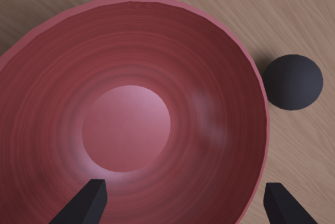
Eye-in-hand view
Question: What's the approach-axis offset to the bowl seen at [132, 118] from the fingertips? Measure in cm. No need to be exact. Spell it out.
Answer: Eight centimetres.

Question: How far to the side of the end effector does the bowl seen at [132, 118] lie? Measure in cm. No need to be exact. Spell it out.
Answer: Left four centimetres.

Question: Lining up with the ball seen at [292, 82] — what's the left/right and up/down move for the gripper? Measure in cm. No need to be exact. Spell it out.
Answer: Right ten centimetres, up two centimetres.

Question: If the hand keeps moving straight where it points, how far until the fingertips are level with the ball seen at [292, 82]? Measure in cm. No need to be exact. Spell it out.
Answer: Eleven centimetres.

